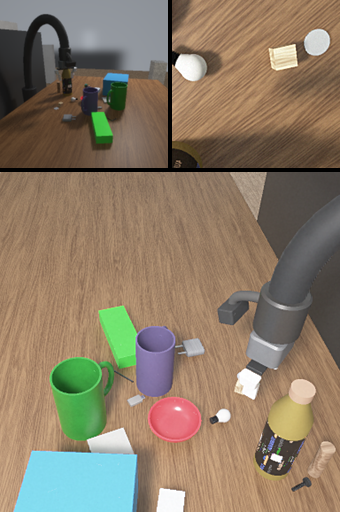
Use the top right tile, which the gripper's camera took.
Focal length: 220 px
Tell me how far into the scene the coin seen at <316, 42> sits, measured from the camera. Use a full sentence. Answer: The camera sees the coin seen at <316, 42> at a depth of 20.2 cm.
How far off is the block seen at <282, 57> from whoever took this picture? Use a full sentence. Answer: The block seen at <282, 57> appears at a camera distance of 18.4 cm.
Compute the depth of the spot at <315, 88> in camera coordinates. Use a full sentence. Answer: The distance from the camera to the spot at <315, 88> comes out to 21.3 cm.
What's the straight distance from the bulb seen at <187, 64> over to the block seen at <282, 57>? Use a full sentence. Answer: Going straight from the bulb seen at <187, 64> to the block seen at <282, 57> covers 7.7 cm.
i need the depth for the bulb seen at <187, 64>
Use a full sentence. Answer: The z-distance from the camera to the bulb seen at <187, 64> is 16.9 cm.
Determine whether the spot at <183, 100> is located at a distance greater than 50 cm from the camera. Answer: no
depth from camera for the spot at <337, 80>
Use a full sentence. Answer: Looking through the camera, the spot at <337, 80> is about 21.4 cm away.
Quick one: depth of the spot at <186, 125>? Use a full sentence. Answer: In this image, the depth of the spot at <186, 125> is roughly 20.1 cm.
